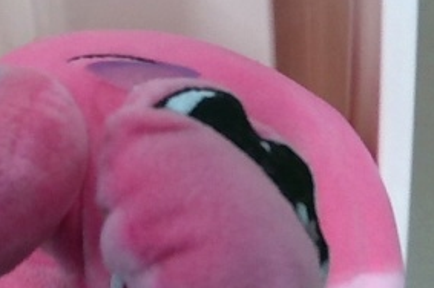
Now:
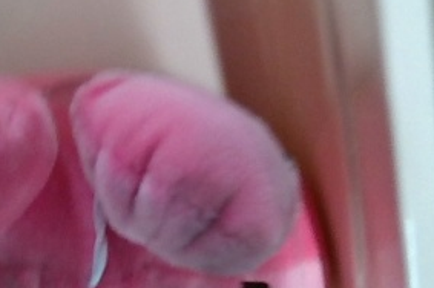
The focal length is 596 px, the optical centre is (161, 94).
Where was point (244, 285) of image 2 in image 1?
on the gripper
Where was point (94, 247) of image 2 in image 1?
moved
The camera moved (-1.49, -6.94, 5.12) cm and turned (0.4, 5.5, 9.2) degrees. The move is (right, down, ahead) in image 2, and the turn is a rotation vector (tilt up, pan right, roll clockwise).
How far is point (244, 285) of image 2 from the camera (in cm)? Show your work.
Same point in image 1: it moves with the camera, so can't triangulate
Depth ≈ 14.9 cm
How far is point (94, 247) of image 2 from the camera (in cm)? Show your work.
Same point in image 1: it moved, so can't triangulate
Depth ≈ 17.0 cm
